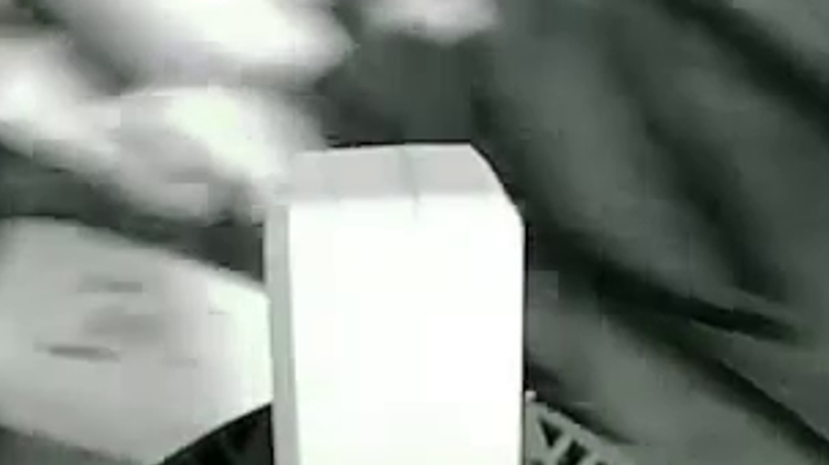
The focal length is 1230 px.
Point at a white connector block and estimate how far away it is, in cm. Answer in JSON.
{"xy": [392, 242], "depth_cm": 10.6}
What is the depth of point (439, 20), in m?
0.18
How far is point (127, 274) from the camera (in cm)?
19.4
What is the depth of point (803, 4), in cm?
18.6
